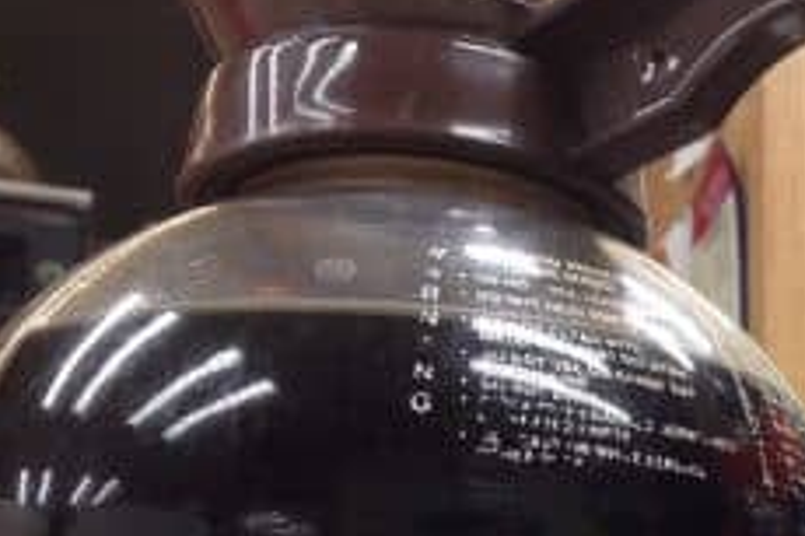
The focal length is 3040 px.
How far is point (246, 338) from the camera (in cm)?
51.9
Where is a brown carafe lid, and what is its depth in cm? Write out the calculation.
Location: (369, 71)
Edges: (201, 33), (635, 208)
Span in the image = √((635 - 201)² + (208 - 33)²) = 468 px
Actual span ≈ 8.6 cm
Distance from the camera = focal length × actual span / span in the image = 3040 × 8.6 / 468 = 55.9 cm
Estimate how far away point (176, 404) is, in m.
0.514
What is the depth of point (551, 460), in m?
0.517
